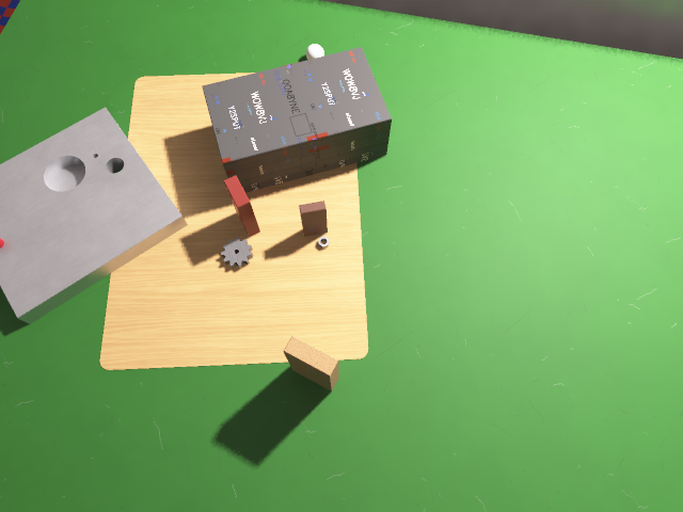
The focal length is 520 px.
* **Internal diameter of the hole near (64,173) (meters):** 0.05 metres
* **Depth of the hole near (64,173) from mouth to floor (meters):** 0.02 metres
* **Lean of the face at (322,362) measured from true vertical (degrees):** 90 degrees
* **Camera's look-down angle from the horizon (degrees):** 68 degrees
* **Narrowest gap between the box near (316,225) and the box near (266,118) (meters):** 0.07 metres
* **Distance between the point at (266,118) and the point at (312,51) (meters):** 0.18 metres
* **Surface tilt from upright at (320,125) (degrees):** 90 degrees
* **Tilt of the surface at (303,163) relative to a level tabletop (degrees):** 90 degrees
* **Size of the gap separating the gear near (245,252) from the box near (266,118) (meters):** 0.07 metres
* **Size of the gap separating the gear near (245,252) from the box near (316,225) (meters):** 0.07 metres
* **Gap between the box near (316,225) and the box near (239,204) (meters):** 0.05 metres
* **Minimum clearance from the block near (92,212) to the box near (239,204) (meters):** 0.06 metres
